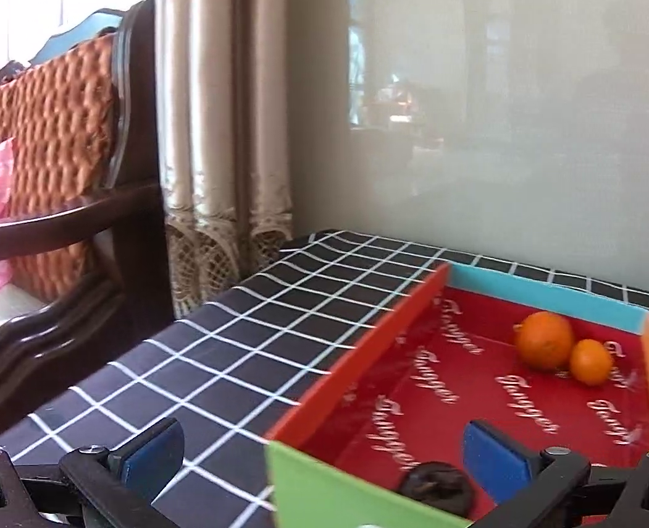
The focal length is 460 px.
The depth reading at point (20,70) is 927 mm.
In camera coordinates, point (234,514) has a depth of 191 mm.
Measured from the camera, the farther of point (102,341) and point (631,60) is point (102,341).
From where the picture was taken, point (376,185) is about 623 mm away.
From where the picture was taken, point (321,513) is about 159 mm away.
